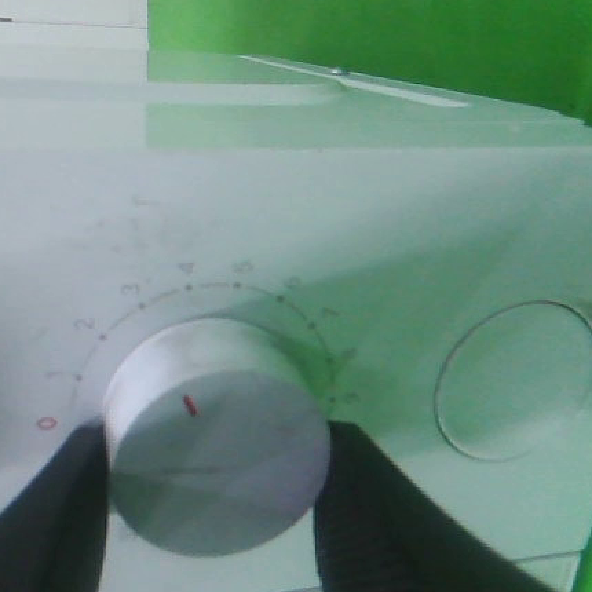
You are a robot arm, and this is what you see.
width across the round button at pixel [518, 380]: 35 mm
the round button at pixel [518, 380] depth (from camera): 136 mm
